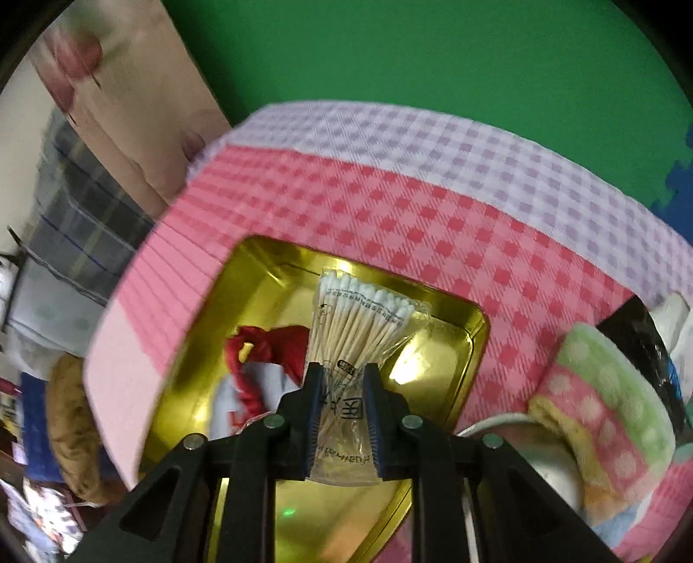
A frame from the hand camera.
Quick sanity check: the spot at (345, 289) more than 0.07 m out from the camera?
yes

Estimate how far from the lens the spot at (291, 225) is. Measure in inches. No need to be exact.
Around 9 in.

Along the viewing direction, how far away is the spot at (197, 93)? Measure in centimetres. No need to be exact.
Estimated at 33 cm.

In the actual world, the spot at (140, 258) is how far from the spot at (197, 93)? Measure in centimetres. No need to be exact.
I'd say 32 cm.

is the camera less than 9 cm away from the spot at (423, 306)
no

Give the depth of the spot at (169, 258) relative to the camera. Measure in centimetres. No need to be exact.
Approximately 28 cm.

